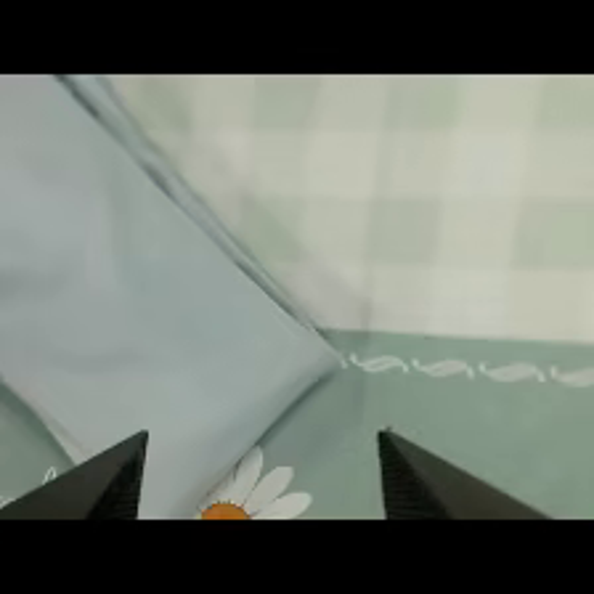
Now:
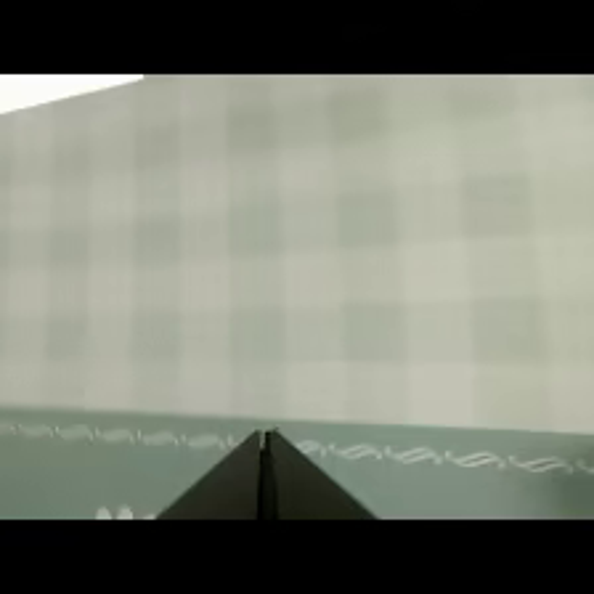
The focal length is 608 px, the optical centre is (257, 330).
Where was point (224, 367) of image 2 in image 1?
[356, 272]
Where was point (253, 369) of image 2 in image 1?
[393, 276]
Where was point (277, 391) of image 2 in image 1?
[423, 303]
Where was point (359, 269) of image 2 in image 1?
[546, 155]
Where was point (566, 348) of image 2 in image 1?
out of view
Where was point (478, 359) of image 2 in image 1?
out of view
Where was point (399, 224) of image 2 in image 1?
out of view
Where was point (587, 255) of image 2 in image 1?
out of view
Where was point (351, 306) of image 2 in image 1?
[530, 203]
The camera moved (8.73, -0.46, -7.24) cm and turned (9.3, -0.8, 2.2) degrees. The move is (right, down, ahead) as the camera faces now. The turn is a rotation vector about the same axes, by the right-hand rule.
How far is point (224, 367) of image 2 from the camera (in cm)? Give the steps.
Match in image 1: (356, 272)
Lens distortion: small
Corrected for the turn = (356, 272) rotated by (-9.3, 0.8, -2.2) degrees = (364, 367)
Shift in x = 364 − 224 = 140 px
Pixels from centre = 364 − 257 = 107 px
Depth = (focal length × move right − pixels from centre × move ahead) / shift = (608 × 8.73 − 107 × (-7.24)) / 140 = (5307.84 − (-774.68)) / 140 = 6082.52 / 140 = 43.4 cm
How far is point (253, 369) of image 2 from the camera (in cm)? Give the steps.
Match in image 1: (393, 276)
Lens distortion: small
Corrected for the turn = (393, 276) rotated by (-9.3, 0.8, -2.2) degrees = (401, 370)
Shift in x = 401 − 253 = 148 px
Pixels from centre = 401 − 257 = 144 px
Depth = (focal length × move right − pixels from centre × move ahead) / shift = (608 × 8.73 − 144 × (-7.24)) / 148 = (5307.84 − (-1042.56)) / 148 = 6350.4 / 148 = 42.9 cm
